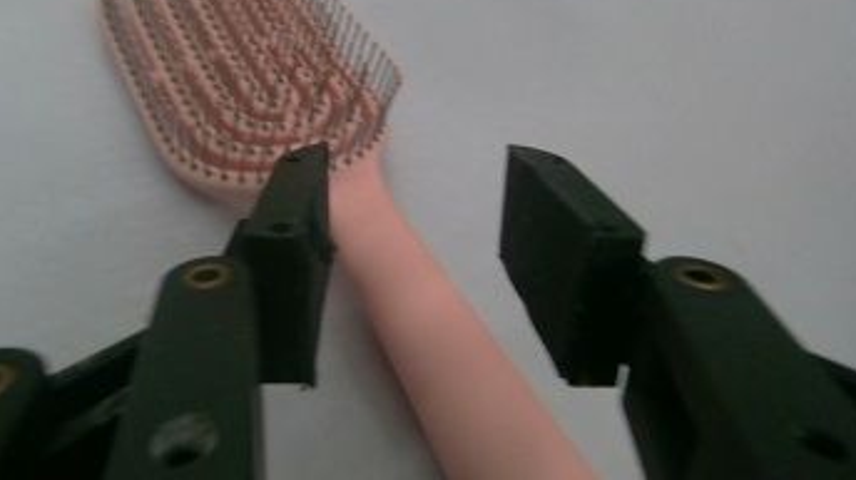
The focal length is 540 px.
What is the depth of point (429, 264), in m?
0.149
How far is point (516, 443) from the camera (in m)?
0.123
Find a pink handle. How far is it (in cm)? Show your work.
Location: (421, 304)
Endpoints: (394, 371), (477, 316)
Span in the image = √((477 − 394)² + (371 − 316)²) = 100 px
Actual span ≈ 2.6 cm
Distance from the camera = focal length × actual span / span in the image = 540 × 2.6 / 100 = 14.0 cm
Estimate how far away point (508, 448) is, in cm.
12.3
